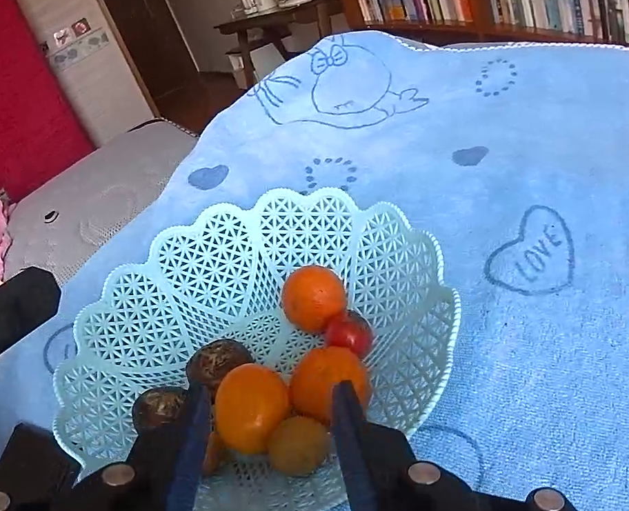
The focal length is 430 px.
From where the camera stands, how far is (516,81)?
412 mm

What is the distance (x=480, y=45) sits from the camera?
481 mm

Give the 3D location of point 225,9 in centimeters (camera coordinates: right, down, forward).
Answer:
(-79.1, -240.4, 355.8)

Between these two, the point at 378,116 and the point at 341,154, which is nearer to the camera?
the point at 341,154

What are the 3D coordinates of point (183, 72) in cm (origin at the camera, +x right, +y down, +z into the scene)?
(-169.6, -249.4, 515.8)

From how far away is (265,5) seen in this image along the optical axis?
2.27 metres

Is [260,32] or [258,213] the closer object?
[258,213]

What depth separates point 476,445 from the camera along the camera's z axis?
17.2cm

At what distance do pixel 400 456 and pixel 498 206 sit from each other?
24.3 cm

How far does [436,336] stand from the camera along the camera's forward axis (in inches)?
7.00

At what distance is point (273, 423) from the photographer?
182 mm

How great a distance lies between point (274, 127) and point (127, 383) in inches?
11.18

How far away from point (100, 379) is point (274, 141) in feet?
0.87

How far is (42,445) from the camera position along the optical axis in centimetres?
21.5

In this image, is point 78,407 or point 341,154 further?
point 341,154

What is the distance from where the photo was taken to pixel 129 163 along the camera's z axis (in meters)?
1.79

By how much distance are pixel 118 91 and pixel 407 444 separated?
3.78m

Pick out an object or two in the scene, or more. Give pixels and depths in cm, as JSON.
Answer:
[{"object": "basket", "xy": [165, 279], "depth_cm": 27.5}, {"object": "blue towel", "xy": [585, 162], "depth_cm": 28.9}]
